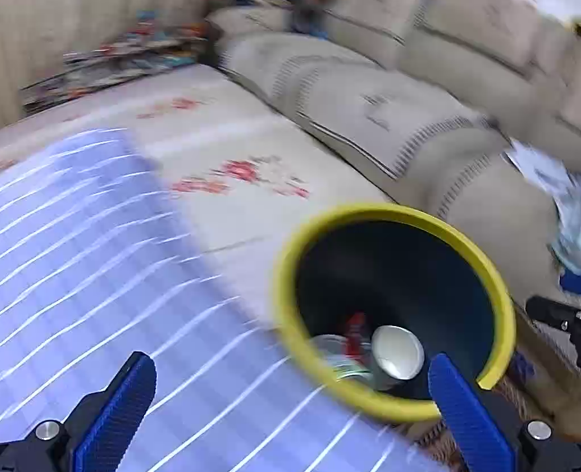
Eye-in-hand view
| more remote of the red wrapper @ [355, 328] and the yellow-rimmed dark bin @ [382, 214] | The red wrapper |
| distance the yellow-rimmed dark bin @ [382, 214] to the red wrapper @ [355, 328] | 16 cm |
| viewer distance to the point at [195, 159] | 127 cm |
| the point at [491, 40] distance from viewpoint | 112 cm |
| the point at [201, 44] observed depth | 215 cm |
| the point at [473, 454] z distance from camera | 7 cm |
